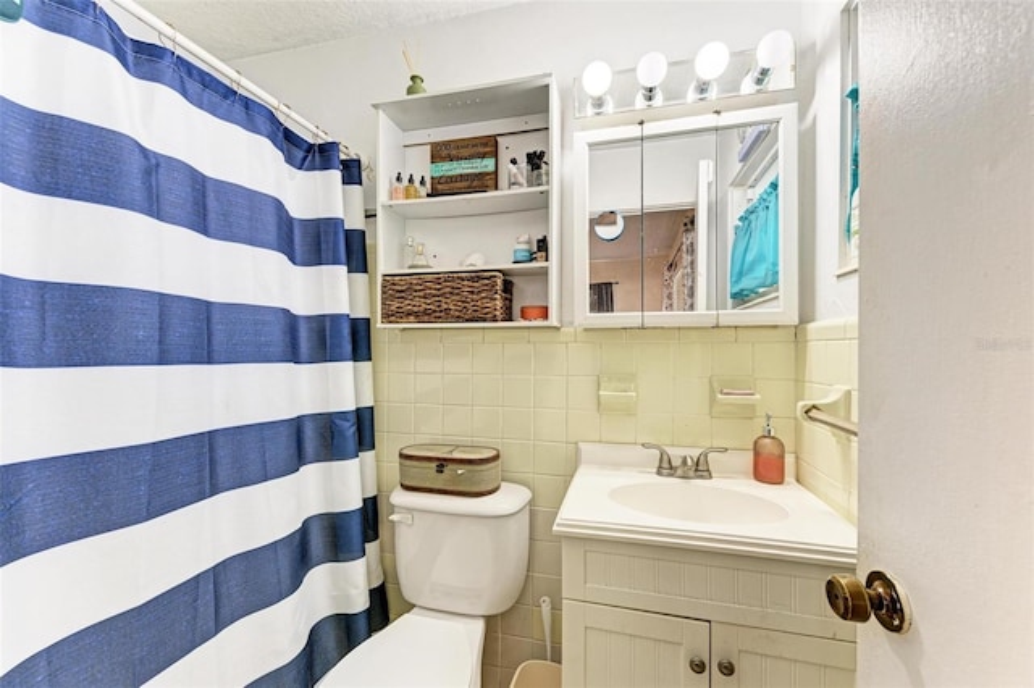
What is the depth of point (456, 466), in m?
1.316
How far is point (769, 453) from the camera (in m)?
1.188
